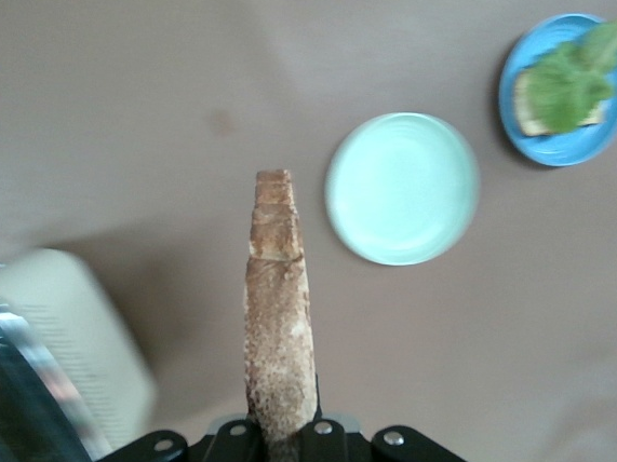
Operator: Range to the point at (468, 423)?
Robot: 65.4 cm
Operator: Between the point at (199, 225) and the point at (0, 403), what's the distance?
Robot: 26.2 cm
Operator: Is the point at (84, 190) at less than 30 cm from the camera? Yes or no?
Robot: no
